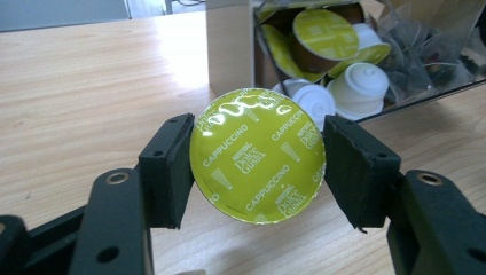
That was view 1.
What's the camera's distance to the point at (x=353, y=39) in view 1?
Around 0.190 meters

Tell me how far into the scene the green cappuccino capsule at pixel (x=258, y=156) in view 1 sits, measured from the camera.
Around 0.084 meters

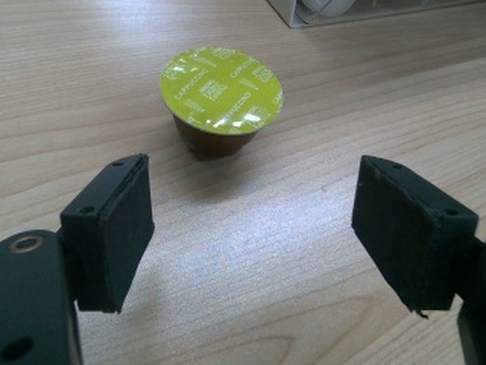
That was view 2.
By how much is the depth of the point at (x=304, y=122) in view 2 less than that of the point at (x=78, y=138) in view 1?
0.046 meters

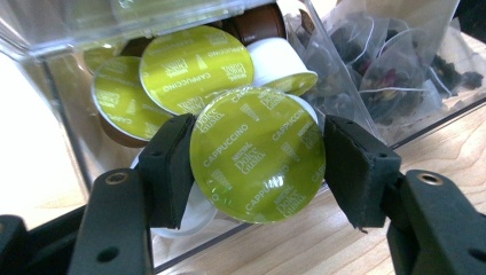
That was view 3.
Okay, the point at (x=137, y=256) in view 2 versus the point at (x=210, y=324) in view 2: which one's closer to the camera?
The point at (x=137, y=256) in view 2

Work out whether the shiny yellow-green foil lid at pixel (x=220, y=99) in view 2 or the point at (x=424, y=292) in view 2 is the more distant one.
The shiny yellow-green foil lid at pixel (x=220, y=99) in view 2

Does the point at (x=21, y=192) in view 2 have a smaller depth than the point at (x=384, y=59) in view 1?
Yes

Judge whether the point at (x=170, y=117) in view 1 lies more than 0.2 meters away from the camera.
Yes

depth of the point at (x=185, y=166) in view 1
Around 0.083 meters

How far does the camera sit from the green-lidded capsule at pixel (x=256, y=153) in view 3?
Around 0.084 meters

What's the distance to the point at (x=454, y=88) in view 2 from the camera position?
Around 0.235 meters

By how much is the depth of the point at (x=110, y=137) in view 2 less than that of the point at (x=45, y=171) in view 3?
0.041 meters

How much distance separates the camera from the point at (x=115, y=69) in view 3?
Around 0.128 meters

